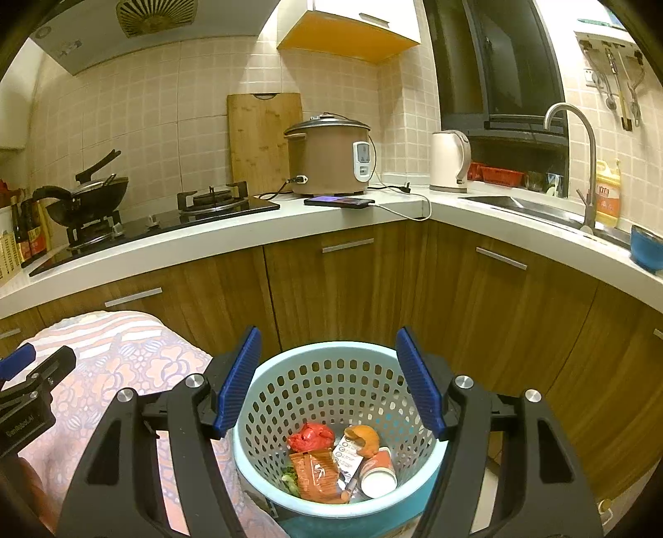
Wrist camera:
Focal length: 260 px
Input: For the surface at x=346, y=160 and the surface at x=431, y=409, which is farther from the camera? Answer in a sentence.
Output: For the surface at x=346, y=160 versus the surface at x=431, y=409, the deeper object is the surface at x=346, y=160.
Input: In this picture, how far from the camera is the surface at x=457, y=187? Answer in a sentence.
Output: From the viewpoint of this photo, the surface at x=457, y=187 is 83.2cm away.
Input: Where along the depth axis is the surface at x=254, y=102, counting from the camera? Tell me briefly.
Output: The surface at x=254, y=102 sits 84.0cm from the camera.
Input: Which object lies further away from the lens, the surface at x=188, y=404 or the surface at x=358, y=381? Answer in a sentence.
Output: Between the surface at x=188, y=404 and the surface at x=358, y=381, the object deeper in the scene is the surface at x=358, y=381.
